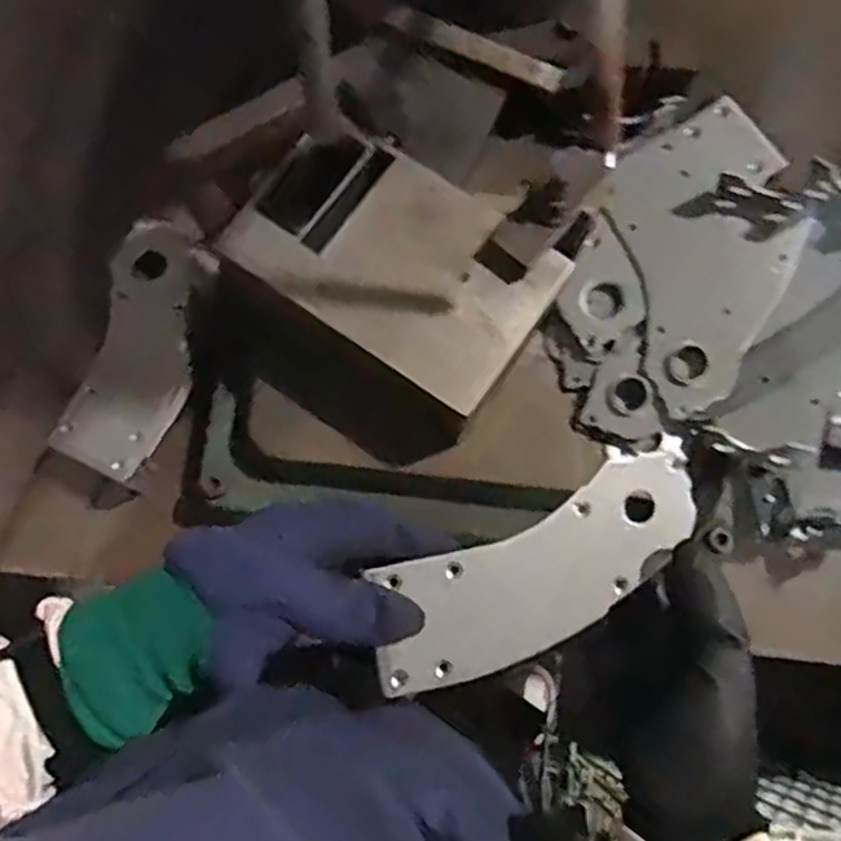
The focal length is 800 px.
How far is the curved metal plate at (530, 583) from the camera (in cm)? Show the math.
Edges: (377, 652), (692, 495)
Real size ≈ 17.2 cm
Size in the image = √((692 − 377)² + (652 − 495)²) = 352 px
Distance = focal length × real size ÷ size in the image = 800 × 17.2 ÷ 352 = 39.1 cm
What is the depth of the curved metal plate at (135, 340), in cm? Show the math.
Edges: (186, 229), (99, 474)
Real size ≈ 18.1 cm
Size in the image = √((186 − 99)² + (474 − 229)²) = 260 px
Distance = focal length × real size ÷ size in the image = 800 × 18.1 ÷ 260 = 55.7 cm
